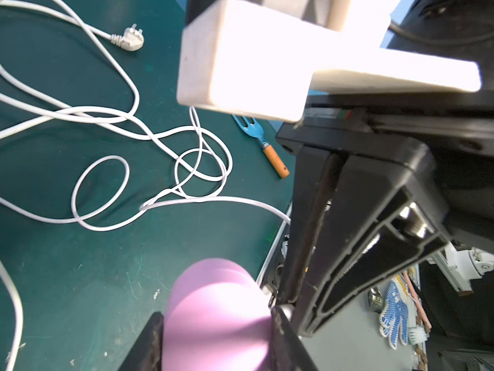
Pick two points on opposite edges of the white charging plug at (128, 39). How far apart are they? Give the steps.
Real size: about 4.7 cm
Endpoints: (117, 46), (142, 33)
Apparent size = sqrt((142 - 117)^2 + (46 - 33)^2) = 28 px
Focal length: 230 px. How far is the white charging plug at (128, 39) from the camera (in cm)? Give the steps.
Distance = focal length * real size / apparent size = 230 * 4.7 / 28 = 38.6 cm
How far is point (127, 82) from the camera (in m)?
0.39
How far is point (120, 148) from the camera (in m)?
0.34
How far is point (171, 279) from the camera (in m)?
0.32
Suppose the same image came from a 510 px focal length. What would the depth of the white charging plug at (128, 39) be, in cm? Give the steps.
Distance = focal length * real size / apparent size = 510 * 4.7 / 28 = 85.6 cm
